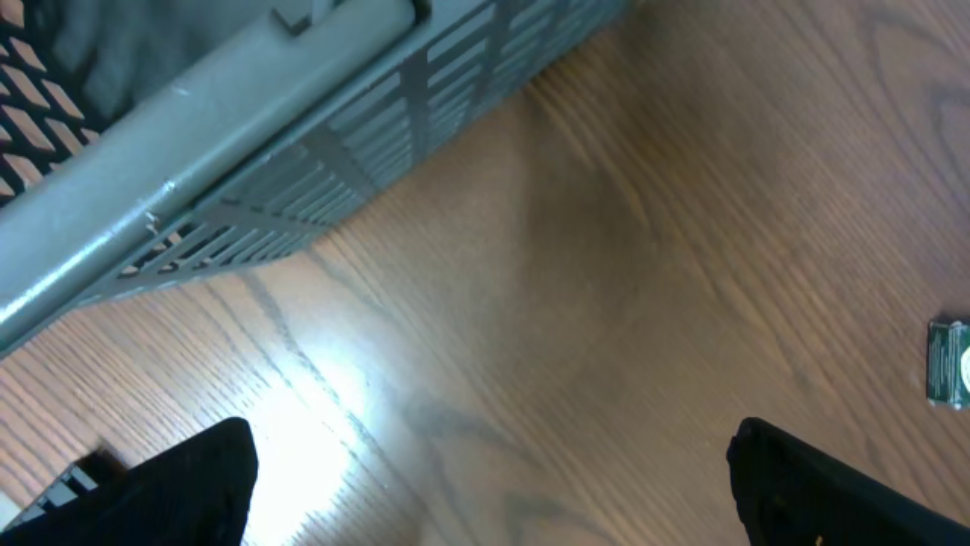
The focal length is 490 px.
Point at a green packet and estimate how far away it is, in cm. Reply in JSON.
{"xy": [948, 354], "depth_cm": 37.0}
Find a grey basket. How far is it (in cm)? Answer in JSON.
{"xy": [223, 173], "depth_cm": 11.9}
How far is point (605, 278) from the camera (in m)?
0.365
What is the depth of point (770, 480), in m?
0.079
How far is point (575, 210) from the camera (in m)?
0.364
